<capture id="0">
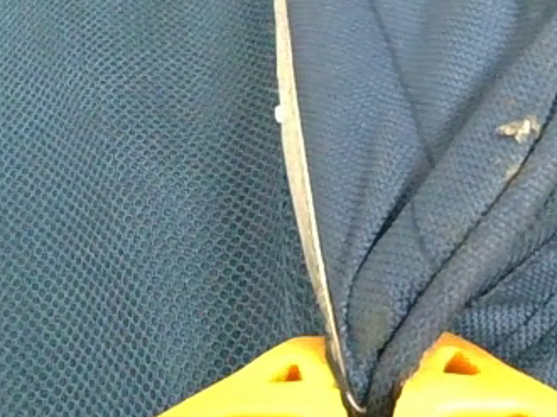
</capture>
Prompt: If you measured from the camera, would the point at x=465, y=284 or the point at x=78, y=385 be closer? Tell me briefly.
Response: That would be the point at x=465, y=284.

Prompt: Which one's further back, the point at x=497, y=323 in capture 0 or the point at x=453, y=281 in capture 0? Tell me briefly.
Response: The point at x=497, y=323 in capture 0, it's more distant.

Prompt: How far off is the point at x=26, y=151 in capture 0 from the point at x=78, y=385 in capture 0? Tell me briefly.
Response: Roughly 4.9 centimeters in a straight line.

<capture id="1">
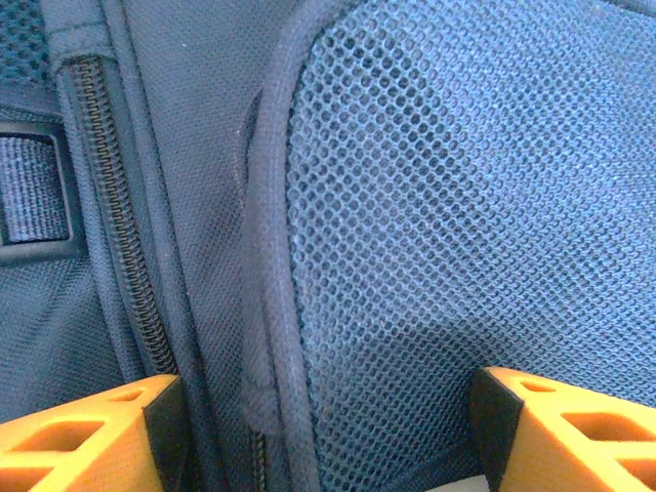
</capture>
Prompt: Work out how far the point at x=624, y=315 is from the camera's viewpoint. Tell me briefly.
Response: Close to 9.8 centimeters.

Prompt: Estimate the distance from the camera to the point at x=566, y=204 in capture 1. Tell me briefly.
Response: The depth is 9.1 centimeters.

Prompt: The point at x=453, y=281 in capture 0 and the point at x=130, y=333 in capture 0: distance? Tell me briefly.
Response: That's roughly 6.4 centimeters.

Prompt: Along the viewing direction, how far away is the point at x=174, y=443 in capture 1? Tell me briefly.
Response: It's 8.6 centimeters away.

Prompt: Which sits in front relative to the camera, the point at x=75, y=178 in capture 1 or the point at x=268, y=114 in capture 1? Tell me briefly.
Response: The closer one is the point at x=268, y=114 in capture 1.

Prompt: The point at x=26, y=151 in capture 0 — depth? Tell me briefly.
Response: Somewhere near 14.0 centimeters.

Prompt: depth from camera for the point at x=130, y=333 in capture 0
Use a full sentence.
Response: The camera is 12.3 centimeters from the point at x=130, y=333 in capture 0.

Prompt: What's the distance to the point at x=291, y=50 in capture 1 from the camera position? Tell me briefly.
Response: Maybe 7.3 centimeters.

